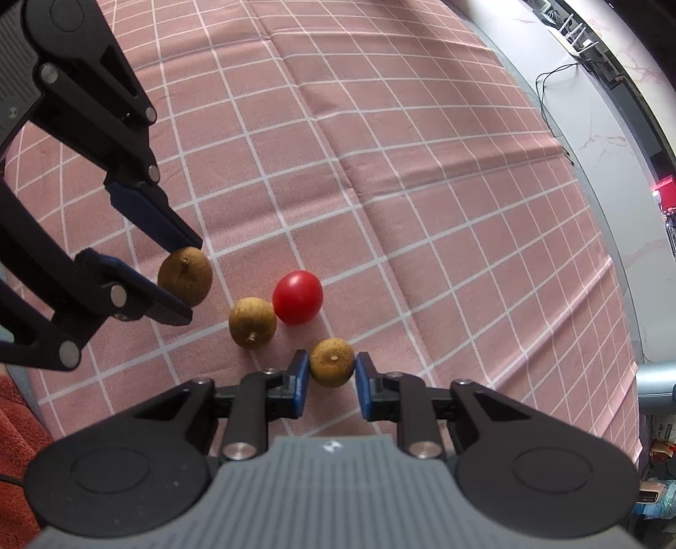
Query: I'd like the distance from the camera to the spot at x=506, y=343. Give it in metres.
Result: about 0.221 metres
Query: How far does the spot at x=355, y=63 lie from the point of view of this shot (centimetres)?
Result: about 24.1 centimetres
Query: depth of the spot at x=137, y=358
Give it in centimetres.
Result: about 15.1 centimetres
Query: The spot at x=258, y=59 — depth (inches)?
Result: about 8.4 inches
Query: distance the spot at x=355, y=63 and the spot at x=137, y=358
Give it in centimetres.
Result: about 29.2 centimetres
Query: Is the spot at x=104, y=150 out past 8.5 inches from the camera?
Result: no
